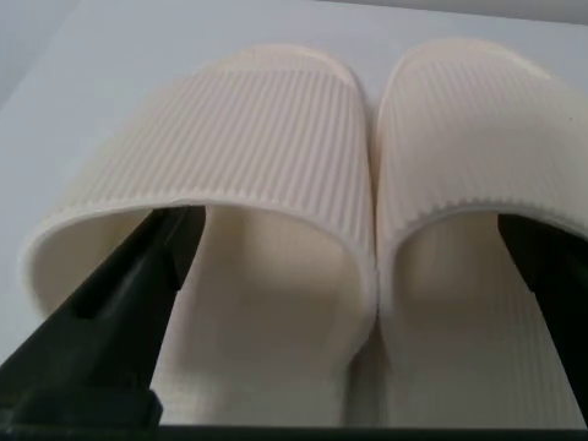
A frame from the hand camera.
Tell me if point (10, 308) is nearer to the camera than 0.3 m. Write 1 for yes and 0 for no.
1

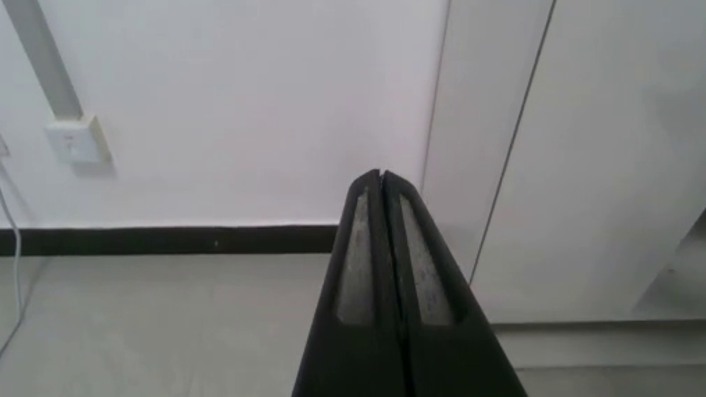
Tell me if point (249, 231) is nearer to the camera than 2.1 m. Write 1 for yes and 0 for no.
1

